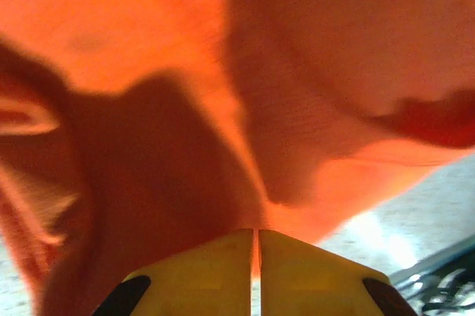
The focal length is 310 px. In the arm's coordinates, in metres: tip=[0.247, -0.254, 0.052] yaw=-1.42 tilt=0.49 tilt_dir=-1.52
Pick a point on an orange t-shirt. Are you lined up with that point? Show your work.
Orange t-shirt: at (314, 63)
Where the gripper would land: (218, 188)
Error right in the image ≈ 0.042 m
Error up in the image ≈ 0.041 m
Image right, in the arm's axes = (cos(yaw), sin(yaw)) = (cos(-1.42), sin(-1.42)) = (0.150, -0.989)
Image up, in the arm's axes = (-sin(yaw), cos(yaw)) = (0.989, 0.150)
Move = error right × image right + error up × image up = 0.042 × (0.150, -0.989) + 0.041 × (0.989, 0.150) = (0.047, -0.035) m
New position = tip + move = (0.247, -0.254) + (0.047, -0.035) = (0.294, -0.289) m
Length of the move = √(0.047² + (-0.035)²) = 0.059 m
Lined up (within 0.02 m)? 0.059 ≥ 0.02, so no
